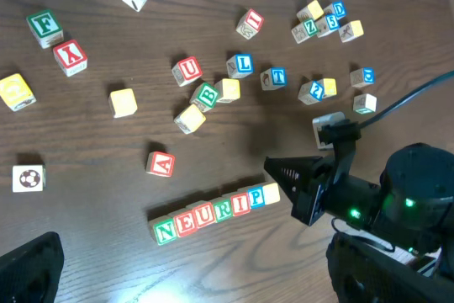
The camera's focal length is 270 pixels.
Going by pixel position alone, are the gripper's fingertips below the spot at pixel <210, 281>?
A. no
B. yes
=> A.
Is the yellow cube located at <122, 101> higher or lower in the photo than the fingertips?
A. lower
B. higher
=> B.
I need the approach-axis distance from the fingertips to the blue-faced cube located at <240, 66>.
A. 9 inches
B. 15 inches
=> B.
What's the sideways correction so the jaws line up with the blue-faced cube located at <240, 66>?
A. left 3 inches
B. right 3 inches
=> B.
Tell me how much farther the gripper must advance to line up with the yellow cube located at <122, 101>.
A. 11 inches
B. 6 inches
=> A.
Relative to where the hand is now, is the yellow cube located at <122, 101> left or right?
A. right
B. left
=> B.
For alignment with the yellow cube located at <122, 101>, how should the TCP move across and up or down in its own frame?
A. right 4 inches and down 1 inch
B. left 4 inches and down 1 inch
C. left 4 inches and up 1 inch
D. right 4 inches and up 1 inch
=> B.
